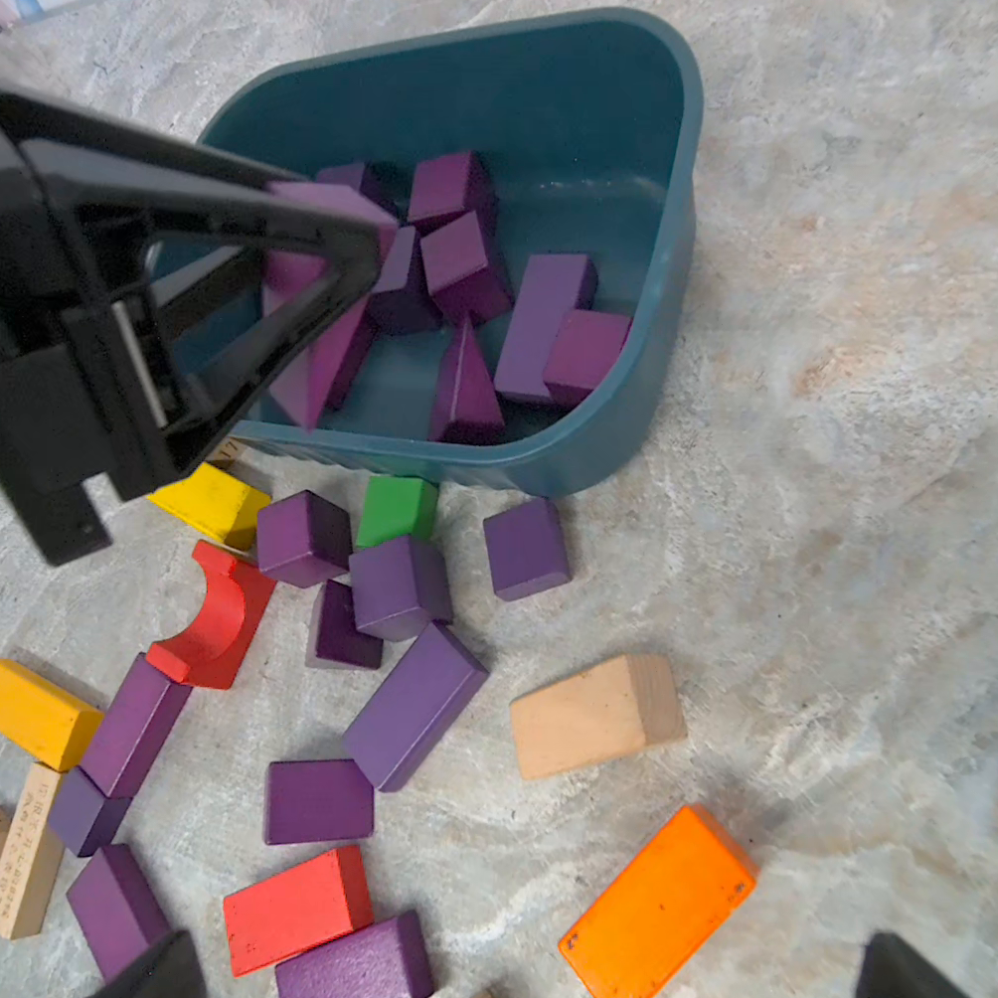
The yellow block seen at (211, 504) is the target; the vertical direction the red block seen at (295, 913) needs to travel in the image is up.
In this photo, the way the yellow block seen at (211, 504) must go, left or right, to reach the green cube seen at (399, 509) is right.
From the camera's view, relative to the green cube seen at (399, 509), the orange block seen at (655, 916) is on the right.
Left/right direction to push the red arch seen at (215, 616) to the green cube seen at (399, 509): right.
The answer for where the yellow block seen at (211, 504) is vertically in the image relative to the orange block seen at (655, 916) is up.
